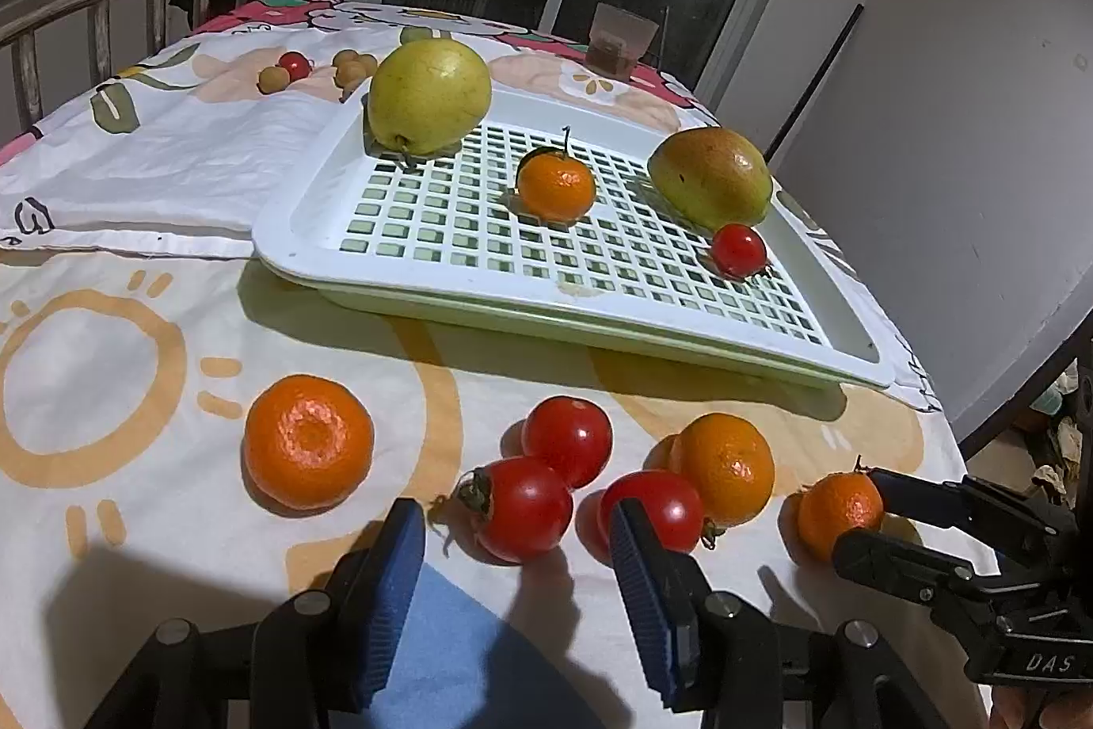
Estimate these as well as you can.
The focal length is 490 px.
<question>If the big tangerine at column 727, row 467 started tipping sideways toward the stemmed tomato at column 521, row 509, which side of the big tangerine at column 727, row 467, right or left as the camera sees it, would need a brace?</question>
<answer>left</answer>
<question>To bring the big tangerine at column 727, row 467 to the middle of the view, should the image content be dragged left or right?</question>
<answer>left</answer>
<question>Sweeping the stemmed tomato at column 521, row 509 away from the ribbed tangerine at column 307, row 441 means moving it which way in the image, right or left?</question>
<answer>right</answer>
